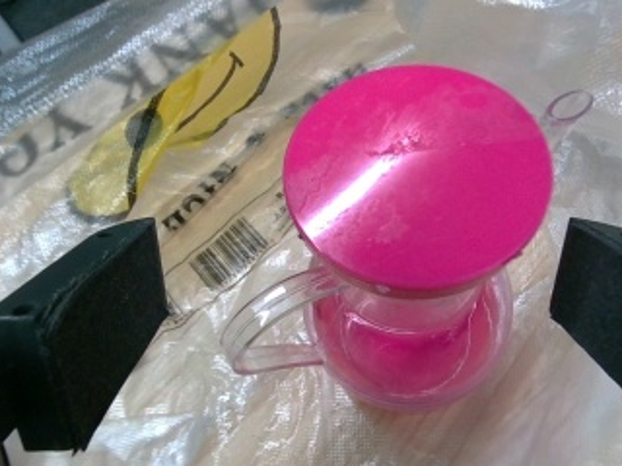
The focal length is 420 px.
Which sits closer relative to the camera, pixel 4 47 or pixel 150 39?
pixel 150 39

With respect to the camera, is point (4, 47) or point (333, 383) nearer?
point (333, 383)

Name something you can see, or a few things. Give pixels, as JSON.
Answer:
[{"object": "crinkled clear bag", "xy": [57, 125]}]

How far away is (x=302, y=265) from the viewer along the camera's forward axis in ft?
0.63

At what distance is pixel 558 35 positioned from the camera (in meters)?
0.11

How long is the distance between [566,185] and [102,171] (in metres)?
0.19

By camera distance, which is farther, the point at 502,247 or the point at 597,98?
the point at 597,98

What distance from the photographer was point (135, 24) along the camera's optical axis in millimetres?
152

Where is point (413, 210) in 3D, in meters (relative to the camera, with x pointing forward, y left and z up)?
(0.064, -0.016, 0.003)

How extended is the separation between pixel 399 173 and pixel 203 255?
15.2cm

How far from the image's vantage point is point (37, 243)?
0.572 ft

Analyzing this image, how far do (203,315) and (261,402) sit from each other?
0.05 m

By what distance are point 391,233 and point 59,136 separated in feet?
0.46

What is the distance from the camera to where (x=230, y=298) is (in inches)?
7.51

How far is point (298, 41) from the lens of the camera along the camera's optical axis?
24.6 cm

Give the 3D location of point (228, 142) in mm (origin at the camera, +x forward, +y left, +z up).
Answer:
(221, 43, 47)

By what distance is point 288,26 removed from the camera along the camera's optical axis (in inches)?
9.90

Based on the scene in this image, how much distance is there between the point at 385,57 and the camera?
0.754 feet
